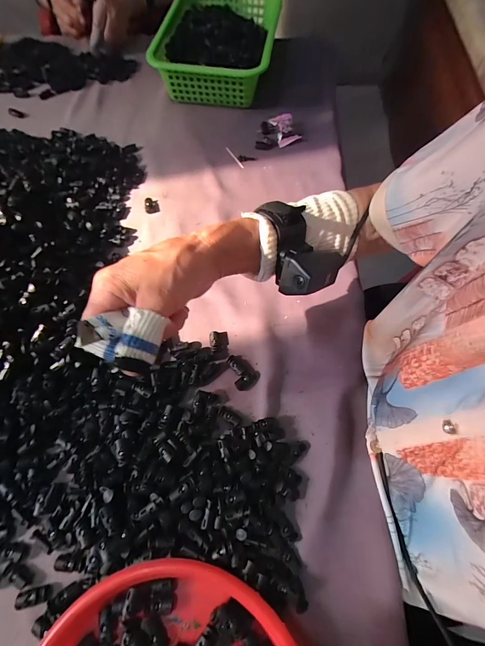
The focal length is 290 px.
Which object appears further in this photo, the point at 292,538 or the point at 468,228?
the point at 292,538

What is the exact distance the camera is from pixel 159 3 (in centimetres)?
76.5

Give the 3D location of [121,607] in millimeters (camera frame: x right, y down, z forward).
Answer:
(-114, 268, 273)

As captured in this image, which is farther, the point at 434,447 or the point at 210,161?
the point at 210,161

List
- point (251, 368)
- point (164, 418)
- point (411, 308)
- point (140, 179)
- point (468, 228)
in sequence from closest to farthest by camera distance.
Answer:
1. point (468, 228)
2. point (411, 308)
3. point (164, 418)
4. point (251, 368)
5. point (140, 179)

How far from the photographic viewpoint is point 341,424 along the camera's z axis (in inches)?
13.41

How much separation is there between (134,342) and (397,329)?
277 mm

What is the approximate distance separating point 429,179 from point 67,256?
0.418m

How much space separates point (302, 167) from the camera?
21.08 inches

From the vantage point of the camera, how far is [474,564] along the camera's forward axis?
0.239 metres

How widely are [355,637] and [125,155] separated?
0.709 m

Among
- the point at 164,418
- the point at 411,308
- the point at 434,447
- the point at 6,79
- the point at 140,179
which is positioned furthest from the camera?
the point at 6,79

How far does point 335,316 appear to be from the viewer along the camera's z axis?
0.407 m

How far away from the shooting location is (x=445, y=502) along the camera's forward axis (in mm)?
258

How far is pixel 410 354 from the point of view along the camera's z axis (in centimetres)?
25.3

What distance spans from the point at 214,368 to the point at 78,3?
0.842m

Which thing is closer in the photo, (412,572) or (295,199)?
(412,572)

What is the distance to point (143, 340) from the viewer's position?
0.618 ft

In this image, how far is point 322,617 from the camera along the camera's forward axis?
283mm

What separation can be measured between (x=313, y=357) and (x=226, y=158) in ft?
1.272

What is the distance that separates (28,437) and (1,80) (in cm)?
76.0

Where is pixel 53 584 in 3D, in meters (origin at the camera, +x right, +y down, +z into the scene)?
(-0.186, 0.258, 0.285)

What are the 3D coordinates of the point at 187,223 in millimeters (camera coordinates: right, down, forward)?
(-87, -158, 462)
